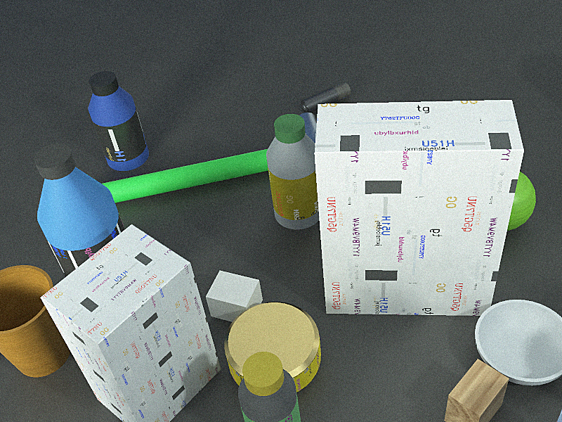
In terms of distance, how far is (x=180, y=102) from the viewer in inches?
36.52

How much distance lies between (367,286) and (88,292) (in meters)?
0.251

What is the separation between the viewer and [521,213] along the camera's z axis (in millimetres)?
686

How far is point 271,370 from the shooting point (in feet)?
1.690

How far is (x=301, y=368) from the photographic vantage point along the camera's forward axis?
23.41 inches

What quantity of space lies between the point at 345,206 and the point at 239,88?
0.423m

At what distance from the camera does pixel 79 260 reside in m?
0.606

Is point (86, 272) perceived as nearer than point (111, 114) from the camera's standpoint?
Yes

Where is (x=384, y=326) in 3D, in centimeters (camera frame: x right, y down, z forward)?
(9.7, 10.9, 65.5)

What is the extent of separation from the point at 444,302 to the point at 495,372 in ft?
0.309

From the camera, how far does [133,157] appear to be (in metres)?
0.832

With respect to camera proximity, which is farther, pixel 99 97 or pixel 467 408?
pixel 99 97

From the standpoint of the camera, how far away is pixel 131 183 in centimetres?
78.8

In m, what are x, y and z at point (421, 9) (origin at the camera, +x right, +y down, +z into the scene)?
(0.209, -0.298, 1.032)

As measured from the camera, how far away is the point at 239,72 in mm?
962

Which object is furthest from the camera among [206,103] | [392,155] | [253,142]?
[206,103]

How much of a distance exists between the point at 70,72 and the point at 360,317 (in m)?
0.588
